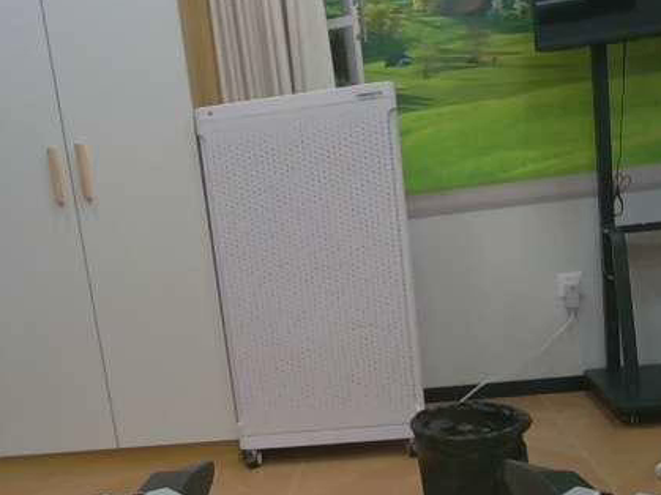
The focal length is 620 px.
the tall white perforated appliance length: 3.2 feet.
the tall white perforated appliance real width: 1.8 feet.
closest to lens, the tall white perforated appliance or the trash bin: The trash bin.
